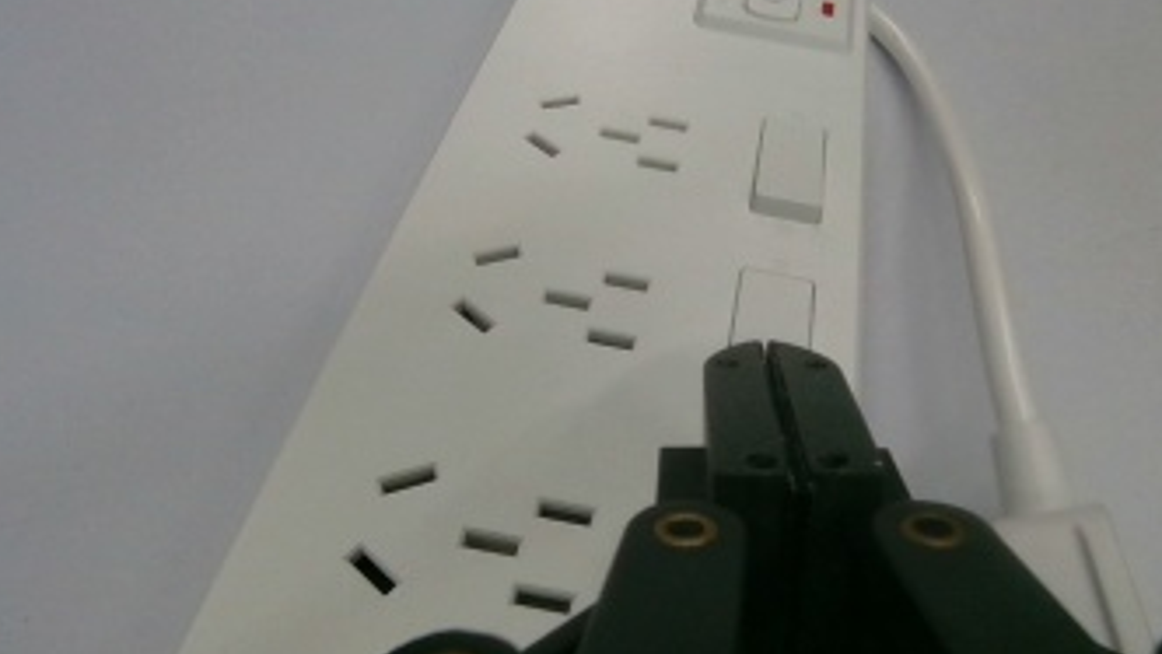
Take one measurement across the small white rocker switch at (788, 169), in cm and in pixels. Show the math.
Real size ≈ 1.4 cm
Opposite edges: (759, 165), (825, 174)
Size in the image = sqrt((825 - 759)^2 + (174 - 165)^2) = 67 px
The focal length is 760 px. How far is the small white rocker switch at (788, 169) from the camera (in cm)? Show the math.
Depth = focal length * real size / size in the image = 760 * 1.4 / 67 = 15.9 cm
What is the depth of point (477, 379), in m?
0.12
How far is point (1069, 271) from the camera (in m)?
0.18
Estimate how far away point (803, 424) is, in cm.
8.3
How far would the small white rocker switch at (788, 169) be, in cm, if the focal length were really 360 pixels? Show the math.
Depth = focal length * real size / size in the image = 360 * 1.4 / 67 = 7.5 cm
